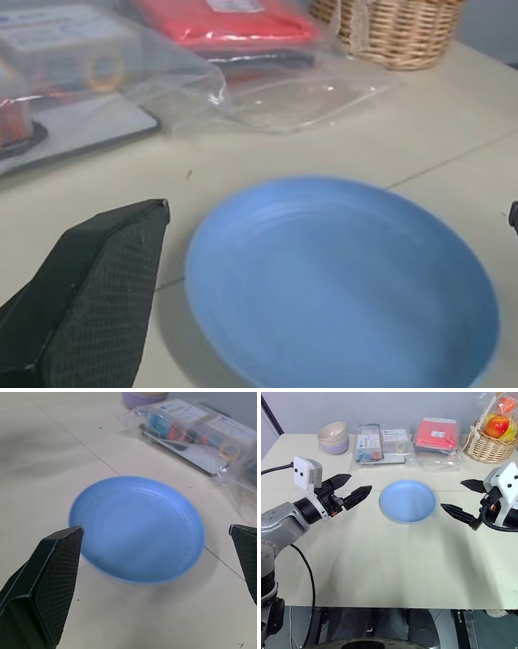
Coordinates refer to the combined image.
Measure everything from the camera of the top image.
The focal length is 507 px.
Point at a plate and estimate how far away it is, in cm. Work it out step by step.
Location: (338, 299)
Edges: (198, 228), (483, 370)
Span in pixels = √((483 − 198)² + (370 − 228)²) = 318 px
True span ≈ 18.3 cm
Distance from the camera = focal length × true span ÷ span in pixels = 507 × 18.3 ÷ 318 = 29.2 cm
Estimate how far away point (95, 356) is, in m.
0.07
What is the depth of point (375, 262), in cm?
34.2
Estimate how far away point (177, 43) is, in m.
0.48
